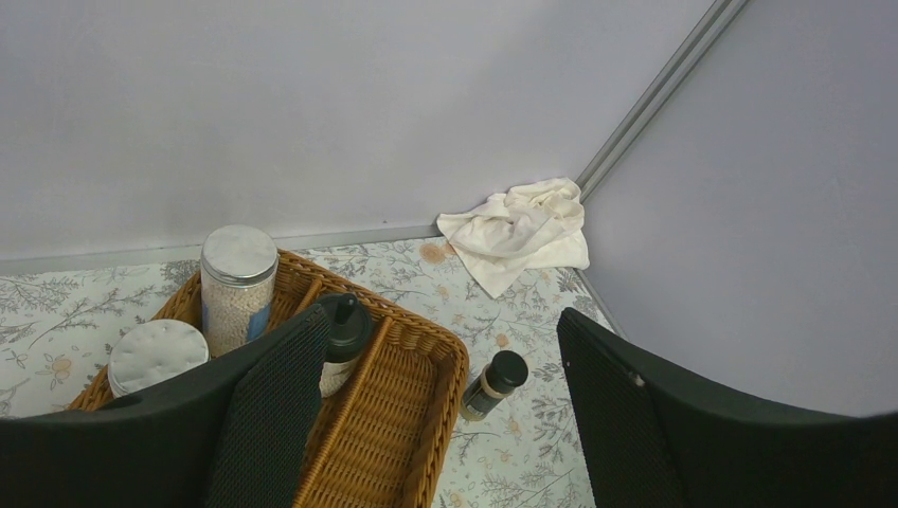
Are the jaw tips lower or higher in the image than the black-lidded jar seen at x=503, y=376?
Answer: higher
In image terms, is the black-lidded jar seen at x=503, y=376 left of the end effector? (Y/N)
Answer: N
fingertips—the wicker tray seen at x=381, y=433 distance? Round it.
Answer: about 15 in
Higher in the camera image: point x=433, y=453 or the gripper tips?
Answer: the gripper tips
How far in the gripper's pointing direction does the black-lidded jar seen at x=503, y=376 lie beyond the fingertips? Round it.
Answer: about 5 in
